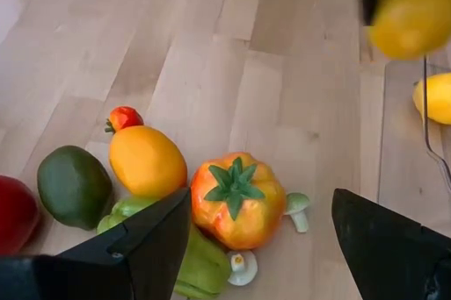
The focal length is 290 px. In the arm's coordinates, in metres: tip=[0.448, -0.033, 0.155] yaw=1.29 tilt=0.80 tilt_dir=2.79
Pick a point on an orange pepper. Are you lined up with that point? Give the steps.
Orange pepper: at (236, 199)
Spot straight below the gripper: (243, 244)
Offset right in the image ≈ -0.005 m
Offset up in the image ≈ 0.030 m
Image right, in the arm's axes = (cos(yaw), sin(yaw)) = (cos(1.29), sin(1.29)) = (0.277, 0.961)
Image up, in the arm's axes = (-sin(yaw), cos(yaw)) = (-0.961, 0.277)
Move = offset right × image right + offset up × image up = -0.005 × (0.277, 0.961) + 0.030 × (-0.961, 0.277) = (-0.030, 0.004) m
Goal = tip + move = (0.448, -0.033) + (-0.030, 0.004) = (0.418, -0.029) m
Distance to move = √((-0.030)² + 0.004²) = 0.030 m
Lined up (within 0.02 m)? 0.030 ≥ 0.02, so no
